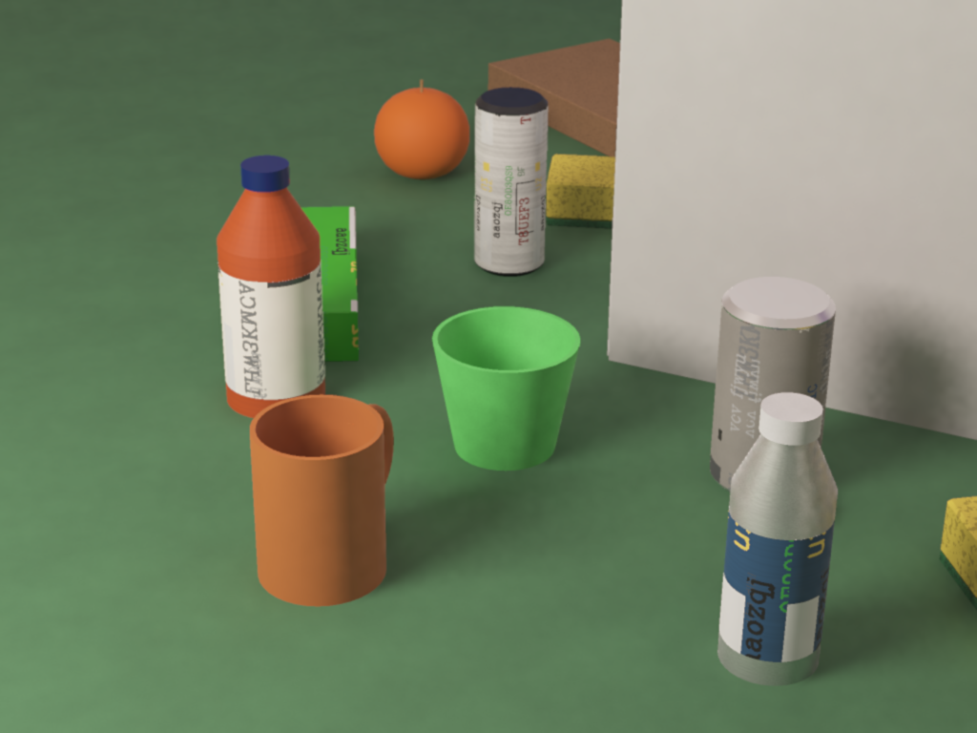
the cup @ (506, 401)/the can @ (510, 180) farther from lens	the can
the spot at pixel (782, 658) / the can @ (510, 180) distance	51.9 centimetres
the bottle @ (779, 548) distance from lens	91.9 centimetres
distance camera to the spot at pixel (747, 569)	93.2 centimetres
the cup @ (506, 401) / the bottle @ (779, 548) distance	24.6 centimetres
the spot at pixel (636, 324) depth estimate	126.0 centimetres
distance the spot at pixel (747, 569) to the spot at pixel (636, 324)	35.3 centimetres
